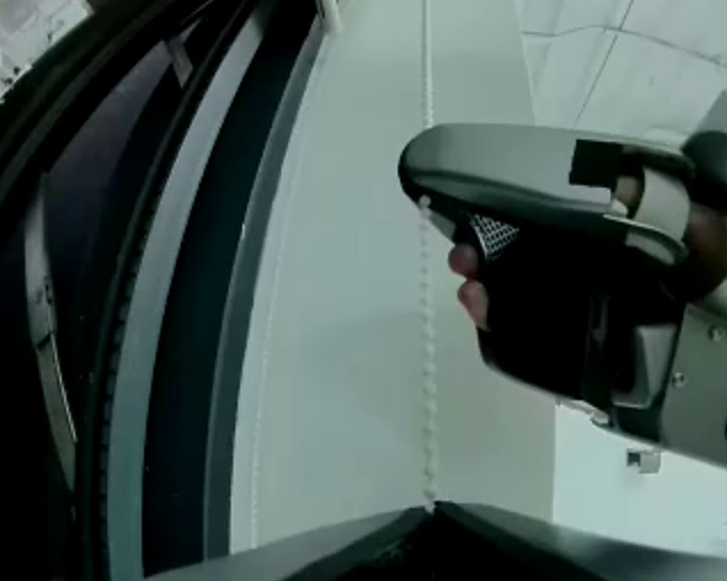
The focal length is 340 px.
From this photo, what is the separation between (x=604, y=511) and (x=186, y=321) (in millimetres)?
2031

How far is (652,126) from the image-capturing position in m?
1.463

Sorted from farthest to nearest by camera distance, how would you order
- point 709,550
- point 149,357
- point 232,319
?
1. point 709,550
2. point 232,319
3. point 149,357

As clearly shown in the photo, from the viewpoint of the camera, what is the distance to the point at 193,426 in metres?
0.205

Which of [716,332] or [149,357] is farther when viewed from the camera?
[149,357]

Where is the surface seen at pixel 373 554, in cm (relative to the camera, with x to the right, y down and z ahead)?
(0.1, 6.4, 6.9)

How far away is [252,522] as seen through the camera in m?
0.209

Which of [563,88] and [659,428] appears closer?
[659,428]

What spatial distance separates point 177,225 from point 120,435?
0.140 metres

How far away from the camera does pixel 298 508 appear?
0.684 ft

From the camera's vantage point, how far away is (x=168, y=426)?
0.207 meters

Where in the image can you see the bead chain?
(428, 364)

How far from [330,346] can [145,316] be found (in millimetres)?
124

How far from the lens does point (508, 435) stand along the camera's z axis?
203 mm

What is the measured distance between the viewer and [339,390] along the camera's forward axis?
233 mm

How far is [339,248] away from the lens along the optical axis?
10.69 inches

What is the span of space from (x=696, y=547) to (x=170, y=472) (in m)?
2.442

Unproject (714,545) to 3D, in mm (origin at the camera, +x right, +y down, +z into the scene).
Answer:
(1928, 1362, 984)
